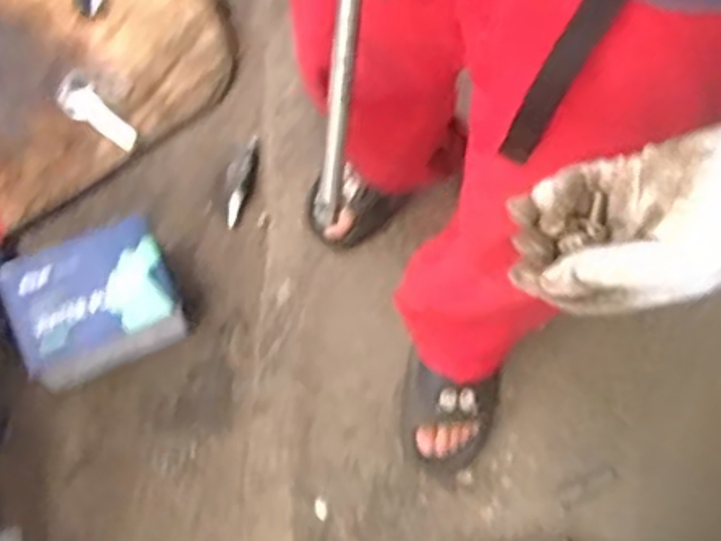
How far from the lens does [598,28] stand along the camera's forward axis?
0.586 meters

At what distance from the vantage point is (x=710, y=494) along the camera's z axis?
121.2 cm

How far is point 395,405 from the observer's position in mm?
1233

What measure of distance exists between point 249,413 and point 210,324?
14.9 centimetres

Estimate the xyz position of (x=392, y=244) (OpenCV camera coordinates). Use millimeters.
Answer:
(44, -37, 1305)

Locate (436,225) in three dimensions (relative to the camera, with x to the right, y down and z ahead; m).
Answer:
(0.106, -0.065, 1.308)

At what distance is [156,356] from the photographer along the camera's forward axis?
1291mm

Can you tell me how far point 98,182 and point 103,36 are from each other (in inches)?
9.67

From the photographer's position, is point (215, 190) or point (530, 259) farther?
point (215, 190)

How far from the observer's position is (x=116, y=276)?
3.926 feet

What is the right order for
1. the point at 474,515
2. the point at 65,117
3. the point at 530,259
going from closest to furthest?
the point at 530,259 < the point at 474,515 < the point at 65,117

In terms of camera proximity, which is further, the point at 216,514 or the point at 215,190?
the point at 215,190

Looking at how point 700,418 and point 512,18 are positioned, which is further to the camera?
point 700,418

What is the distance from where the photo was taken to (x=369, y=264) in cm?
129.9

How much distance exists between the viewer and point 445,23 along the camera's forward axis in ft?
2.568

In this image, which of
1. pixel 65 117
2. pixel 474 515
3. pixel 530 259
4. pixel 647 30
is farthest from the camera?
pixel 65 117

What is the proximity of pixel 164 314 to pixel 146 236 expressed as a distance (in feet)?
0.368

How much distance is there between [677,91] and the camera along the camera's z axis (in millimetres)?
613

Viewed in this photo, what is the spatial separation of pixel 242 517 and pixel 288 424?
137 millimetres

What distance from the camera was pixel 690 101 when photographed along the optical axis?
0.615 meters

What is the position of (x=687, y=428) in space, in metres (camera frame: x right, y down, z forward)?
(0.428, 0.208, 1.240)

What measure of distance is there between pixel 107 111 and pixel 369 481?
27.08 inches

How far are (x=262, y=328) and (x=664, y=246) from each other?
849mm
